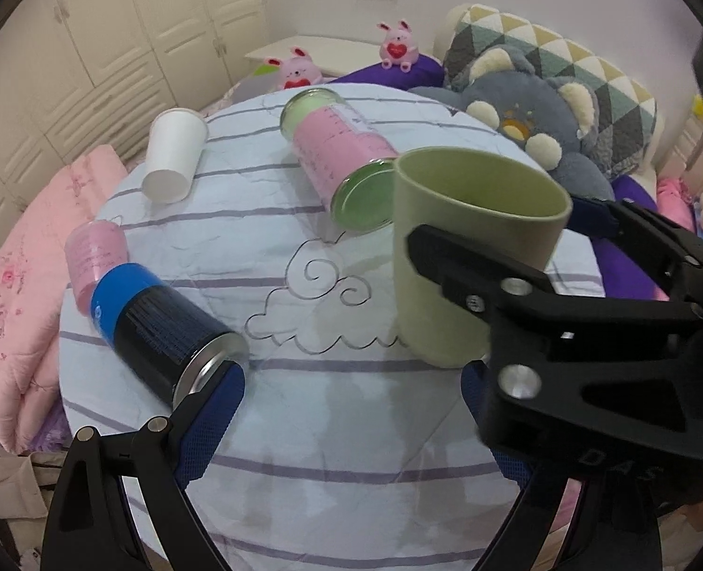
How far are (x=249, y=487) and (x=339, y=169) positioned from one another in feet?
0.674

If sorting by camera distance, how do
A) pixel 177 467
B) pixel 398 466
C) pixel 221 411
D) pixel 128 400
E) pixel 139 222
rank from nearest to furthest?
pixel 177 467 < pixel 221 411 < pixel 398 466 < pixel 128 400 < pixel 139 222

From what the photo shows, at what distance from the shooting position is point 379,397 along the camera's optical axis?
16.0cm

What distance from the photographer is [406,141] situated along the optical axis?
10.33 inches

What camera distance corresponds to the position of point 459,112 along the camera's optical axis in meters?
0.295

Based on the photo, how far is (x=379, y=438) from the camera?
0.487 ft

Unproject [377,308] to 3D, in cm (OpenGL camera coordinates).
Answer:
(1.7, -1.5, -18.7)

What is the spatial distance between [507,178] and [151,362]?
0.206 meters

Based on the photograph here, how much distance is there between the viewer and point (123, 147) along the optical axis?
1.190 m

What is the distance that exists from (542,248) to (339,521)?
169mm

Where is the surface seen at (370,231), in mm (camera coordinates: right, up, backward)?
(14, 40, -213)

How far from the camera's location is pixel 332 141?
180 mm

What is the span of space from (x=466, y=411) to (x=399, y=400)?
0.042 meters

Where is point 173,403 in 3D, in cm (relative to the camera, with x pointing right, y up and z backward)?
(-8.7, -5.8, -11.4)

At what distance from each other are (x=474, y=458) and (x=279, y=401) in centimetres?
12.1

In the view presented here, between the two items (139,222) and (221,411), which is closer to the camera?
(221,411)

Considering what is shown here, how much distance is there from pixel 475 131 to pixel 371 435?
31.1 centimetres

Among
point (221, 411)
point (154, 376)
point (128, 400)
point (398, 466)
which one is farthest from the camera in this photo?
point (128, 400)

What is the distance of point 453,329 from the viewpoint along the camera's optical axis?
0.122 m

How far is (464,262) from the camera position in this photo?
7.9 centimetres

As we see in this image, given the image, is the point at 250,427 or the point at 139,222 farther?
the point at 139,222

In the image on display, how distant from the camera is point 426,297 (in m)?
0.121

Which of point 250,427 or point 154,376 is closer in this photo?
point 154,376
